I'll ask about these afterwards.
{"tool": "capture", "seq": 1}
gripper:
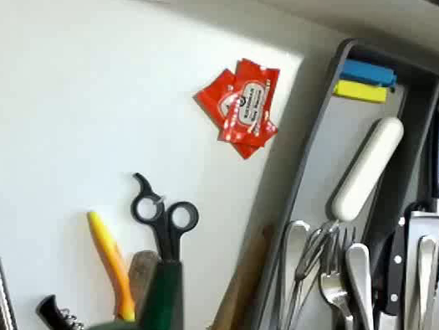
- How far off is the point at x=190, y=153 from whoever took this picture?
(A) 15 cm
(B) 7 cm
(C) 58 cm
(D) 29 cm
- C
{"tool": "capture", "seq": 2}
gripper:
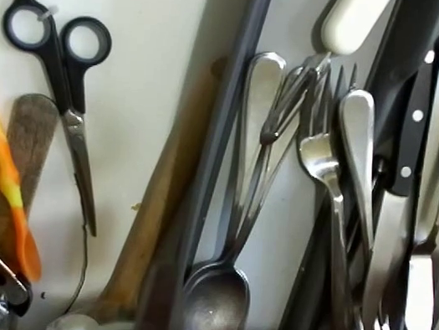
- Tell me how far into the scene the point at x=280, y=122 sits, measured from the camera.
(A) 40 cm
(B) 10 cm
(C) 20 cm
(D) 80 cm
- A
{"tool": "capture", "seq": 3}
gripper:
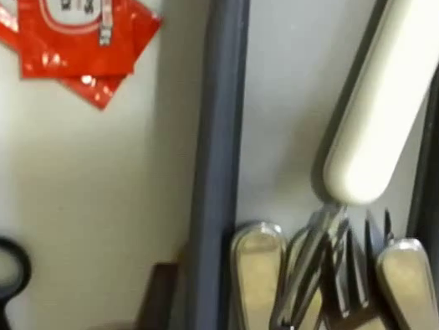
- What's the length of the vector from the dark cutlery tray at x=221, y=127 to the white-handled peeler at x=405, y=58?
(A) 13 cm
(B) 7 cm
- B
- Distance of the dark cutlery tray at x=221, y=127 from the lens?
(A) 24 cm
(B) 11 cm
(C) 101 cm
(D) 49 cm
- A
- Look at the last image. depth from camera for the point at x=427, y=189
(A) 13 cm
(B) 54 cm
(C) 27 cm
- C
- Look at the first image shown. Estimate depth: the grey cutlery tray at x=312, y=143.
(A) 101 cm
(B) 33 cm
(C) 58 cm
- C
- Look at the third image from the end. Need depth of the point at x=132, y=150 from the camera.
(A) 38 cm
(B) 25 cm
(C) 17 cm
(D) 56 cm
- D
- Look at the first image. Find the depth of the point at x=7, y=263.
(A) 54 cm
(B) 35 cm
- A
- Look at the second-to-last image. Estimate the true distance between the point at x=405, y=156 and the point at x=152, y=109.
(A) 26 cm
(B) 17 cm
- B
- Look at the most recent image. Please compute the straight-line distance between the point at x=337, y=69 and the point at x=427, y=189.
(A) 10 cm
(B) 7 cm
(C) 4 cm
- B
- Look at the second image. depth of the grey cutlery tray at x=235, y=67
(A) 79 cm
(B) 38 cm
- B
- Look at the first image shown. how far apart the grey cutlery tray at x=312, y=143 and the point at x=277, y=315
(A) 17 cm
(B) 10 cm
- A
